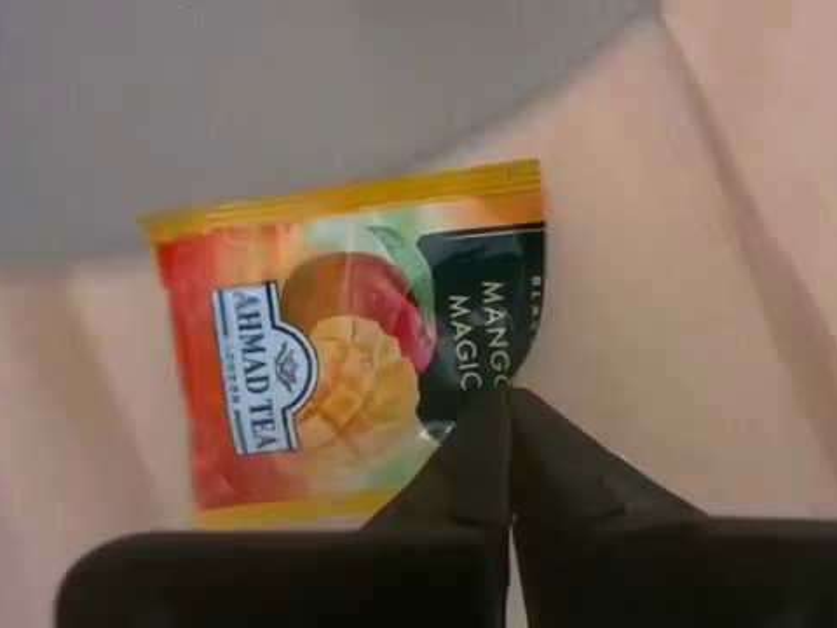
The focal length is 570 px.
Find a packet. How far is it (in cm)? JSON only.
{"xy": [354, 290], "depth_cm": 10.9}
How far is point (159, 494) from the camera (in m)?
0.121
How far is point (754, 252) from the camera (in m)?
0.109
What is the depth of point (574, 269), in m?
0.112
